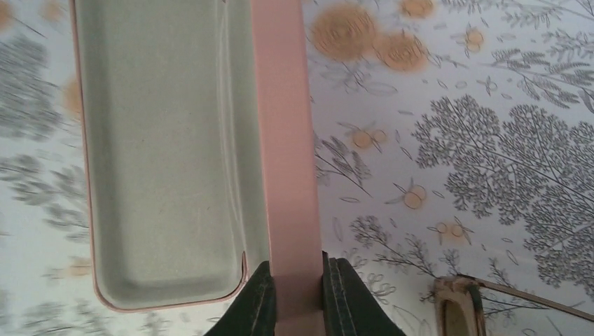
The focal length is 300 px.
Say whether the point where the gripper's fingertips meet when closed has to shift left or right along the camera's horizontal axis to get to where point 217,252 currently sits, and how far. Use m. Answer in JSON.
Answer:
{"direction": "left", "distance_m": 0.042}

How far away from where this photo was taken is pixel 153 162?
0.484 ft

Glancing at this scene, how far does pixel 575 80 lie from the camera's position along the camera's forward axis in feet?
0.63

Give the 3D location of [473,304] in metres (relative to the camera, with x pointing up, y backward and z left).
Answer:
(-0.055, -0.122, -0.072)

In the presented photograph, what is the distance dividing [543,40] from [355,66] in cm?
12.8

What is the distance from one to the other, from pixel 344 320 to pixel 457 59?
19.8 cm

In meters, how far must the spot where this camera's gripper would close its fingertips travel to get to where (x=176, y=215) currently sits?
0.08

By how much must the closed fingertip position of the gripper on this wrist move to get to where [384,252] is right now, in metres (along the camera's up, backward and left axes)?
(-0.013, -0.076, -0.047)

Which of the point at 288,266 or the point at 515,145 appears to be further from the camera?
the point at 515,145

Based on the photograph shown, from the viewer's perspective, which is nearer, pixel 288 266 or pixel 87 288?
pixel 288 266

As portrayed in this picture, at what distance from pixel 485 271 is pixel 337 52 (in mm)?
161

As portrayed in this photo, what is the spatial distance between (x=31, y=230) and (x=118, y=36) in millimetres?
130

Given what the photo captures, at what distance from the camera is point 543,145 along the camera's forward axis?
18.3cm

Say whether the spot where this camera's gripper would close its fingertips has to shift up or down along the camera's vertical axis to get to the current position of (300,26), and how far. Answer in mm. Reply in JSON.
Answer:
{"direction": "up", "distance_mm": 72}

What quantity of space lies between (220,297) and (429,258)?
4.56 inches

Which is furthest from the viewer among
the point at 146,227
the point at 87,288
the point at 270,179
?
the point at 87,288

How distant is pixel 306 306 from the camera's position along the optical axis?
0.08 m

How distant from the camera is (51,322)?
167 mm

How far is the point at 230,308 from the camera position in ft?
0.21

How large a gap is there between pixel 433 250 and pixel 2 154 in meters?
0.27

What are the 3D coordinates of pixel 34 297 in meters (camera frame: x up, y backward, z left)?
(-0.073, -0.171, 0.151)

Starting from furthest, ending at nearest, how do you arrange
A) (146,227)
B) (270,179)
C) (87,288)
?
(87,288) > (146,227) > (270,179)

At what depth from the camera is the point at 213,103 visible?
0.15m

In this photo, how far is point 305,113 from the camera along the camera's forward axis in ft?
0.26

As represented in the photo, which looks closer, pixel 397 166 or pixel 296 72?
pixel 296 72

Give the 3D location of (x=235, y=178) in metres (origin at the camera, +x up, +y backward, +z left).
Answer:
(-0.004, -0.150, 0.031)

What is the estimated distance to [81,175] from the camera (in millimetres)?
187
